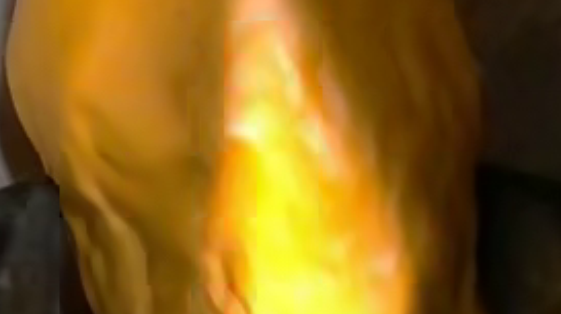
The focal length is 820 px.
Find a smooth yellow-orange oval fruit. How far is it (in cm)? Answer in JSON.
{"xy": [243, 83], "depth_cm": 7.2}
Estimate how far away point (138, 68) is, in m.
0.076
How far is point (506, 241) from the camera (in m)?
0.085
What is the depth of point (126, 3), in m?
0.077
